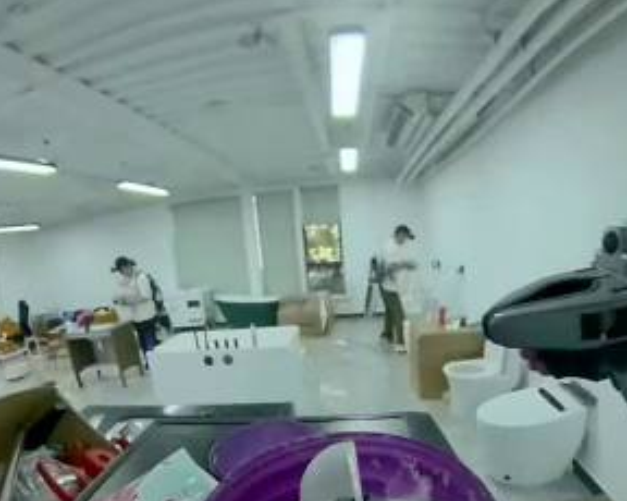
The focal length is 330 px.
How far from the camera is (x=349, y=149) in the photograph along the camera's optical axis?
411.2cm

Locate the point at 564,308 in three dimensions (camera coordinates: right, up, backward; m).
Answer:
(0.162, -0.030, -0.175)

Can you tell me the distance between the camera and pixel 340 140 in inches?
163.34

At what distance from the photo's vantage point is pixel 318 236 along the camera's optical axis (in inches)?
206.67

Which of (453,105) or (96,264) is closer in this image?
(453,105)

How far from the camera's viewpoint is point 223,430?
503mm

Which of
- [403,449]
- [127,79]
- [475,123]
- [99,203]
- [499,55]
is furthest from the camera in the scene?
[99,203]

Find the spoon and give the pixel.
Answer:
(332, 480)

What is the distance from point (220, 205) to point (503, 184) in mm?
4041

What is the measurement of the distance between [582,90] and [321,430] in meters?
2.374

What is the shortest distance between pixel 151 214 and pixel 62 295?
2.191 metres

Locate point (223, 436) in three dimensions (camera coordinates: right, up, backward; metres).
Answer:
(-0.157, -0.298, -0.475)

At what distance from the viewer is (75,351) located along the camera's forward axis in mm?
3804

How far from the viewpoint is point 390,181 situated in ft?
17.061

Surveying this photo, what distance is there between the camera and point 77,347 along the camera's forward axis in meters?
3.841

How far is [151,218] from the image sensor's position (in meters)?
5.205

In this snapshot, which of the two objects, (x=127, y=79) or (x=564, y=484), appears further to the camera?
(x=127, y=79)

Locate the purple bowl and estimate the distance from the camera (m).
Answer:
[434, 475], 0.173 m

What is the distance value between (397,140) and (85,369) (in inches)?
198.78
